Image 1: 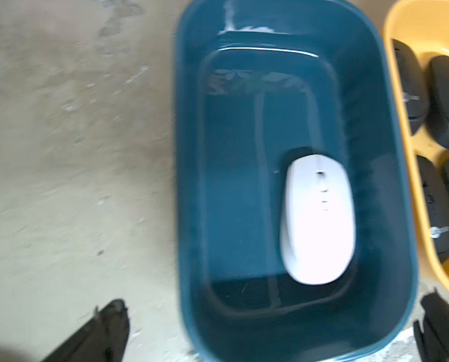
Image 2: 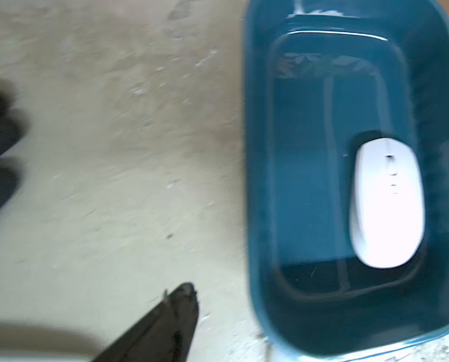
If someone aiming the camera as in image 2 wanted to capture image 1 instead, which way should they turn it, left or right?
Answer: Right
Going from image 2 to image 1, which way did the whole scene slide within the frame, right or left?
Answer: Left
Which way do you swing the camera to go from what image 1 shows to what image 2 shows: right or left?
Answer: Left
